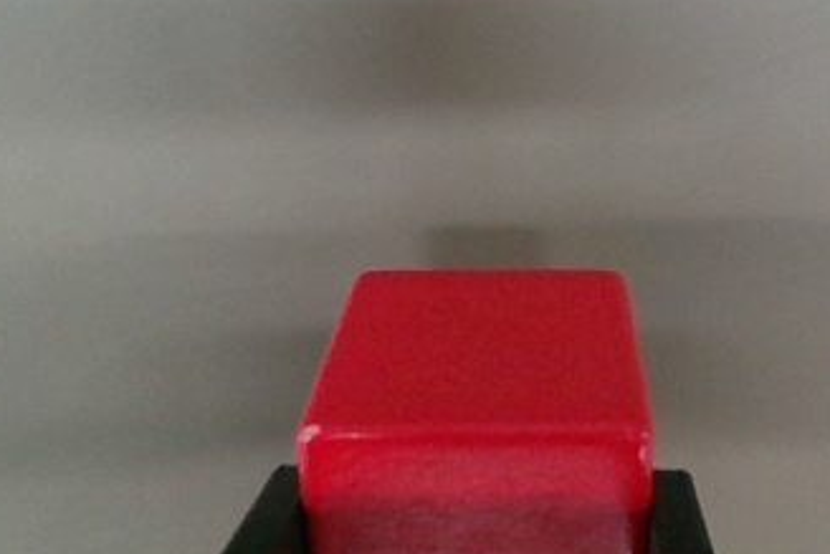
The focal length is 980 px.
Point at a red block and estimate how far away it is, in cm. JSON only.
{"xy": [474, 436], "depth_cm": 14.0}
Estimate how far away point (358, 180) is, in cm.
21.9
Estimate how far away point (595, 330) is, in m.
0.166
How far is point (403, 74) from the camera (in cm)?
21.3
